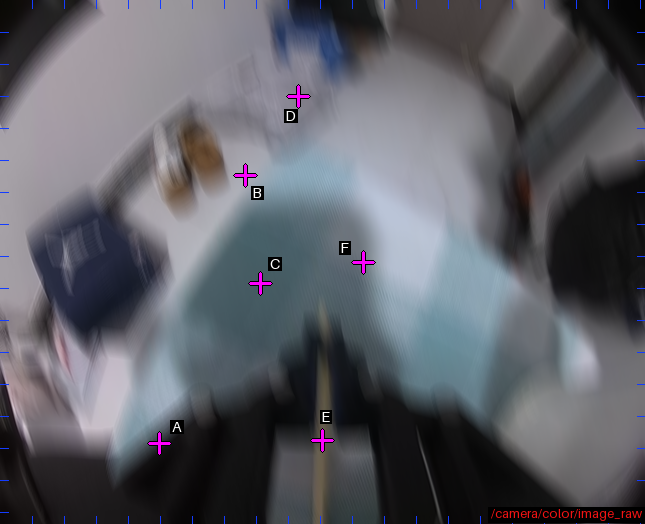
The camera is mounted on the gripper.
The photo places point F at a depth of 14.9 cm.
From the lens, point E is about 11.3 cm away.
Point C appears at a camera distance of 13.9 cm.
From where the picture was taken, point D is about 61.5 cm away.
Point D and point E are 81.1 cm apart.
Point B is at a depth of 65.0 cm.
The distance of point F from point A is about 13.6 cm.
